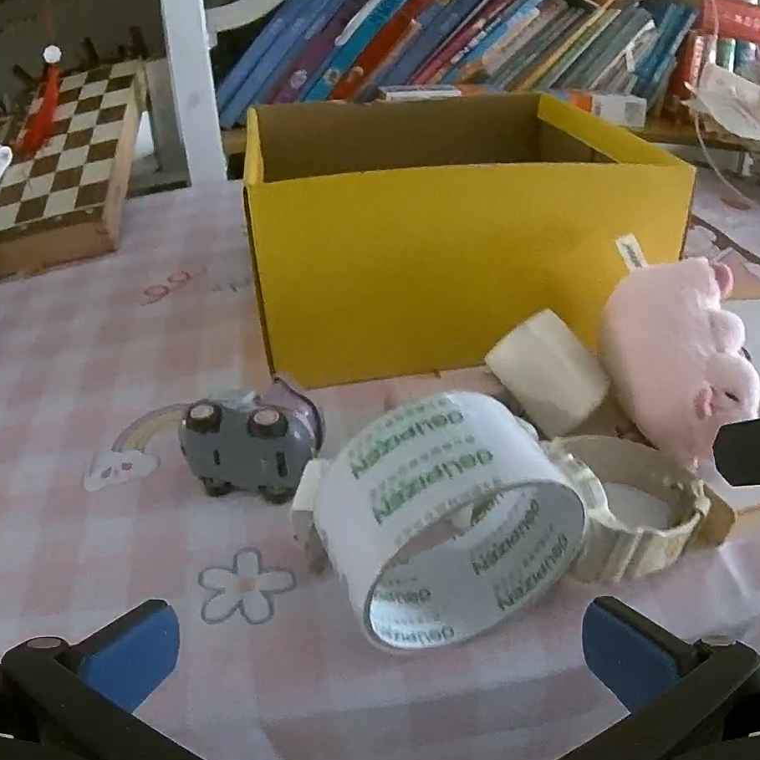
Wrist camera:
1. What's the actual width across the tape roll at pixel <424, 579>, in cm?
7.1 cm.
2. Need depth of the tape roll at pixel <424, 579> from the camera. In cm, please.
24.0 cm.
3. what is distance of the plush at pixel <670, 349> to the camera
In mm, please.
265 mm.
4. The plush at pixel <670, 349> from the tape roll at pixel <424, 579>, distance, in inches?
6.1 in.
